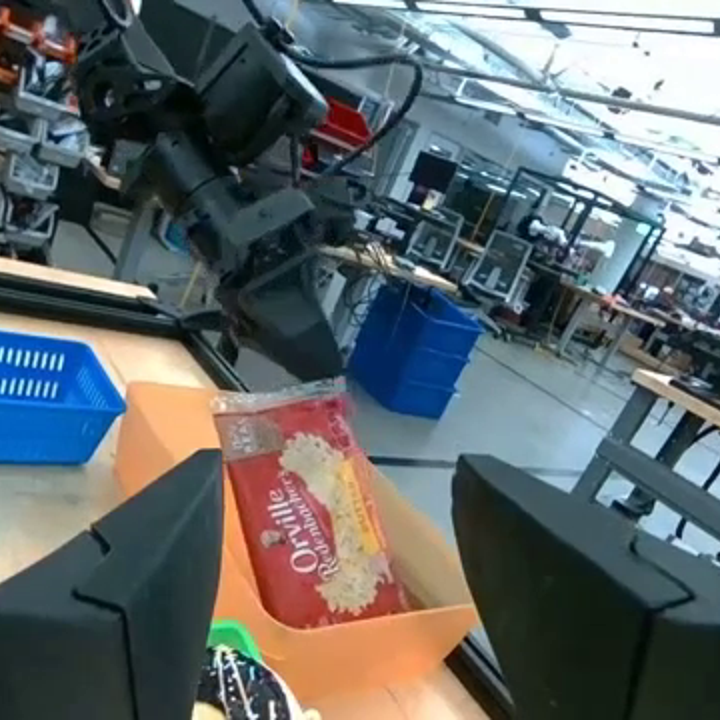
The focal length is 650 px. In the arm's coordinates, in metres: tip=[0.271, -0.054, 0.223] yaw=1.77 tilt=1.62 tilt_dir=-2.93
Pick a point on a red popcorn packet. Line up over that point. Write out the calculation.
Red popcorn packet: at (311, 501)
Where the gripper would land: below the picture
Offset right in the picture: about 0.056 m
Offset up in the picture: about 0.233 m
Picture right, in the arm's axes = (cos(yaw), sin(yaw)) = (cos(1.77), sin(1.77)) = (-0.198, 0.980)
Picture up, in the arm's axes = (-sin(yaw), cos(yaw)) = (-0.980, -0.198)
Move = offset right * picture right + offset up * picture up = 0.056 * (-0.198, 0.980) + 0.233 * (-0.980, -0.198) = (-0.239, 0.009) m
Target = tip + move = (0.271, -0.054) + (-0.239, 0.009) = (0.032, -0.045) m
Distance to move = sqrt((-0.239)^2 + 0.009^2) = 0.239 m
Lined up already (within 0.02 m)? 0.239 >= 0.02, so no
